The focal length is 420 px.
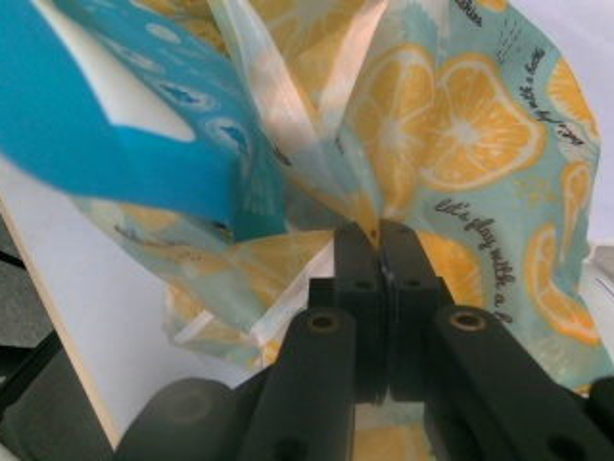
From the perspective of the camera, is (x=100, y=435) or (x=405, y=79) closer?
(x=405, y=79)

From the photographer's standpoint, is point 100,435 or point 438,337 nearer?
point 438,337

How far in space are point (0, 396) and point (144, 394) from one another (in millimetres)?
407

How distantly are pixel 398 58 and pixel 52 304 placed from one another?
346 mm

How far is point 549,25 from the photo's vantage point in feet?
0.904

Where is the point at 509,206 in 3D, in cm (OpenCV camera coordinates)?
(6.4, -0.8, 12.8)

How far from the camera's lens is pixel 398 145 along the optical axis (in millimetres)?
118

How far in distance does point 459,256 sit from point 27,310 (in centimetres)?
134.4

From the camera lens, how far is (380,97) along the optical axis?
120 mm

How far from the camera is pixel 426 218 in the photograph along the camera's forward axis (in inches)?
5.31

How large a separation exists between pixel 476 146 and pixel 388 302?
8.0 centimetres

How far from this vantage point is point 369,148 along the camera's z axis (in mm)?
122

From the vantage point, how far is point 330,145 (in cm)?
11.0

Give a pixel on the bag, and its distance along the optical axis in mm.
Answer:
(465, 152), 137 mm

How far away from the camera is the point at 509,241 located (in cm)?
12.7

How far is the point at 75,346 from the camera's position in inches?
13.24

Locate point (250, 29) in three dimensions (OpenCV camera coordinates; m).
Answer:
(-0.014, -0.049, 0.102)
